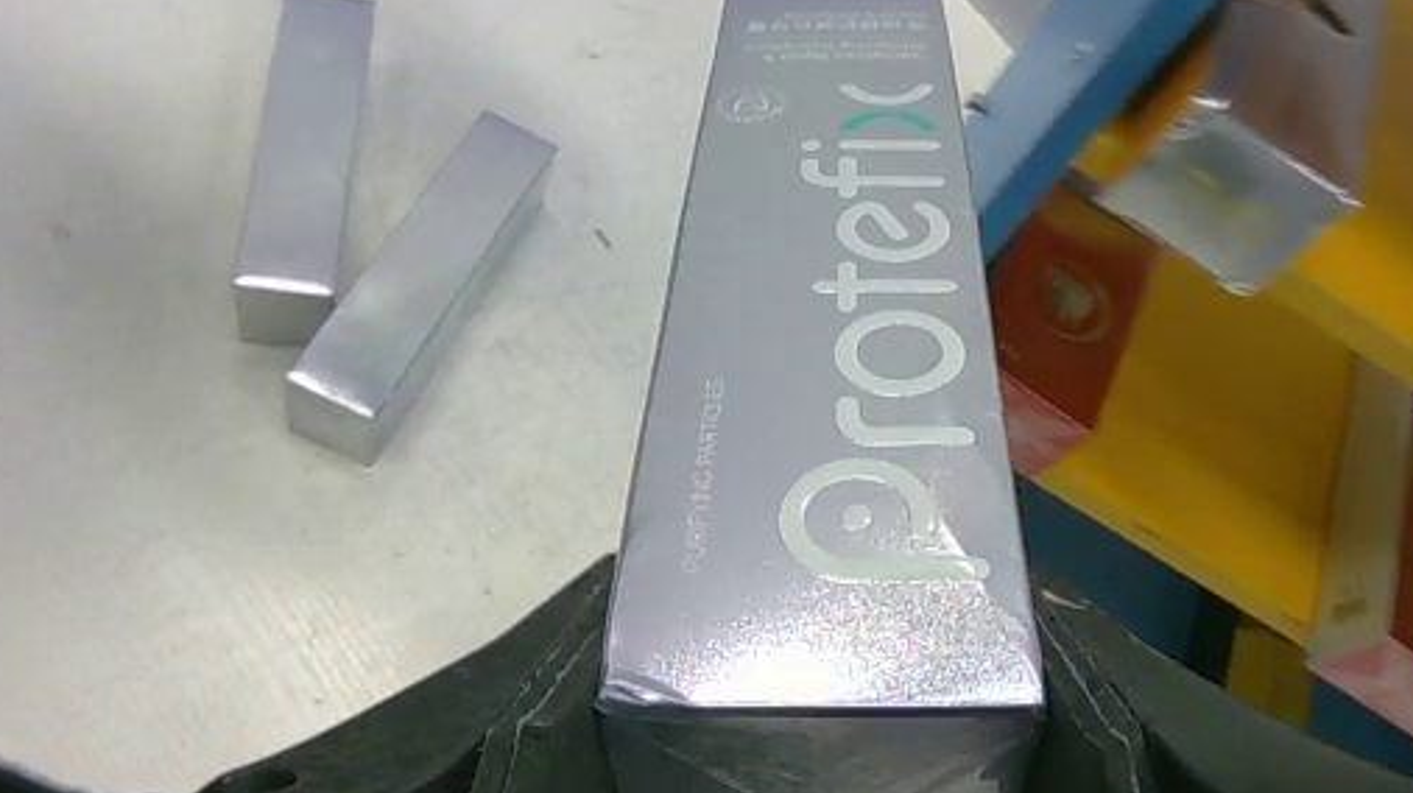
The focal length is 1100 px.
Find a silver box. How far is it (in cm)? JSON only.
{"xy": [378, 347], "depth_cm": 43.7}
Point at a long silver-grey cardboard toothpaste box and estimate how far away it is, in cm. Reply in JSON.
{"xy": [819, 682], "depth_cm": 10.7}
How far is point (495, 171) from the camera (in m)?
0.49
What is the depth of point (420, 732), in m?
0.08
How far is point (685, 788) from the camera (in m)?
0.12
